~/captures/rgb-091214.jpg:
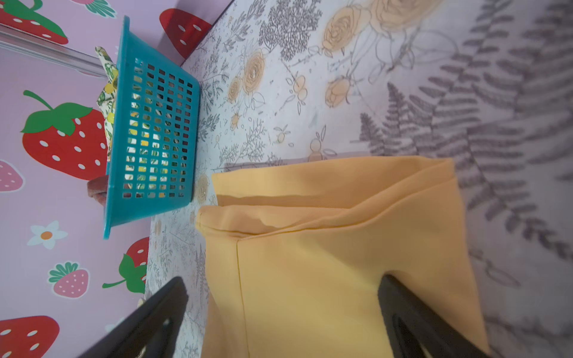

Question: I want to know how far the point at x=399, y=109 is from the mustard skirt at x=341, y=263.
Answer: 83 mm

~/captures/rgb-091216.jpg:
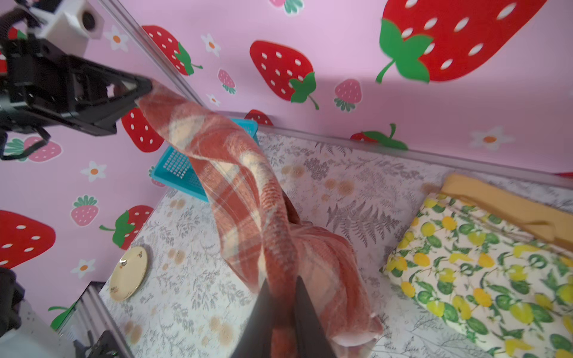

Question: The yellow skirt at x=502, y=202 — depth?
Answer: 368 mm

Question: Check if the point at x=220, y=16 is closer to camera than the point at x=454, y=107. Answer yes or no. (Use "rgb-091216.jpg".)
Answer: no

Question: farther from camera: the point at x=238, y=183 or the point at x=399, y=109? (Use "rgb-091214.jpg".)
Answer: the point at x=238, y=183

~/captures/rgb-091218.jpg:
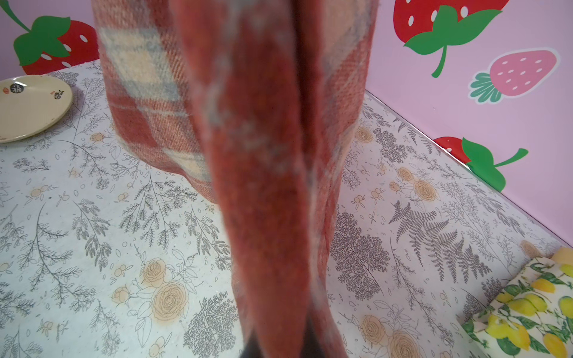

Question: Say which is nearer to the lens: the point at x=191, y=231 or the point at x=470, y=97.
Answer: the point at x=191, y=231

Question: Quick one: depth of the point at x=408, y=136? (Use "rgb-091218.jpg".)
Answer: 427 mm

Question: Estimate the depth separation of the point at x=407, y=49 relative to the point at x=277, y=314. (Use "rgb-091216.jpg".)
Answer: 261 mm

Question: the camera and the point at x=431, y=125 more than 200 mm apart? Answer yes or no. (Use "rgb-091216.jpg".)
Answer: yes

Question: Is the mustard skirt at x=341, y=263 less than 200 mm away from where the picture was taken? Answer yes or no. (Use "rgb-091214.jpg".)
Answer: yes

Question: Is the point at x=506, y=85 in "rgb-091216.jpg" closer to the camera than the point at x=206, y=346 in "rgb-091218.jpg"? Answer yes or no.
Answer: no

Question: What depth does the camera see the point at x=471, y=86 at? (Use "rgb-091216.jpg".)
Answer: 335 mm

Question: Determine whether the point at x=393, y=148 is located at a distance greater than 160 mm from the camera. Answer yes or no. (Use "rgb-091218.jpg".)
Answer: yes

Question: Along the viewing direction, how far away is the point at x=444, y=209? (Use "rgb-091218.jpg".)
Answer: 348 mm

